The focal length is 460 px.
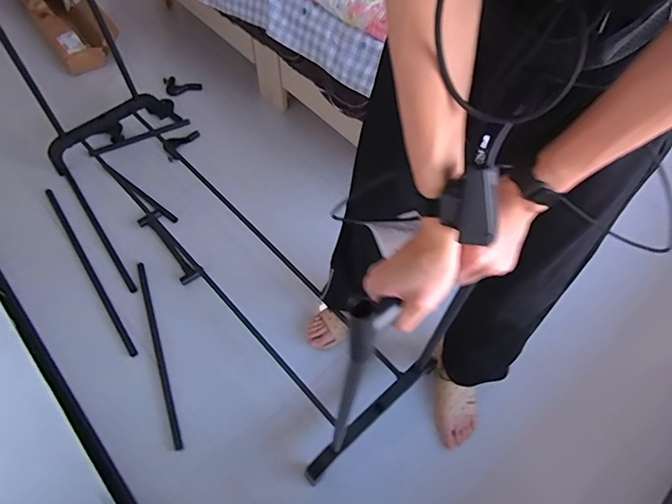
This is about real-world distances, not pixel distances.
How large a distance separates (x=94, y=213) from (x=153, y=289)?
14.45 inches

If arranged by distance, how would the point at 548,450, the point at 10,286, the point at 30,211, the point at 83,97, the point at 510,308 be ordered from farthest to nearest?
1. the point at 83,97
2. the point at 548,450
3. the point at 30,211
4. the point at 10,286
5. the point at 510,308

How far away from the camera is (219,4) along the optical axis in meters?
1.548

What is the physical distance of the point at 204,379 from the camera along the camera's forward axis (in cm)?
127.7

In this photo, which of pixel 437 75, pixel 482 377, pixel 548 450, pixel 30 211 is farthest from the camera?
pixel 548 450

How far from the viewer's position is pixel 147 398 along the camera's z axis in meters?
1.234

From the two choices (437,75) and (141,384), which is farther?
(141,384)

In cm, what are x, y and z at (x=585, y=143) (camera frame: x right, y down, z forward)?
(22.2, -9.6, 40.6)

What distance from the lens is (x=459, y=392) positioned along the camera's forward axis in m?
1.187

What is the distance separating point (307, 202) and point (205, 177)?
411mm

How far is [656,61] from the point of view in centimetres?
35.1

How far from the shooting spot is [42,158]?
1.602 meters

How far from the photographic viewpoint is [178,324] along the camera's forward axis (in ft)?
4.403

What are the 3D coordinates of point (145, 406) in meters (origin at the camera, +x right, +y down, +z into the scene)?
(-0.509, 0.414, 1.223)

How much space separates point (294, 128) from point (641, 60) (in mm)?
1526

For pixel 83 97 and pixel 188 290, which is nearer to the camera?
pixel 188 290

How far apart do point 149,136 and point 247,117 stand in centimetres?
37.1

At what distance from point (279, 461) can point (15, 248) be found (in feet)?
3.476

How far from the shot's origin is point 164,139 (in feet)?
5.529

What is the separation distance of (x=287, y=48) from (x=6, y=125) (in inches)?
41.82

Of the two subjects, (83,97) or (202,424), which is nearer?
(202,424)

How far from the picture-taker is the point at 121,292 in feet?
4.492

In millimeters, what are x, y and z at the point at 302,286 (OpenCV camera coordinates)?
(-107, 111, 1447)
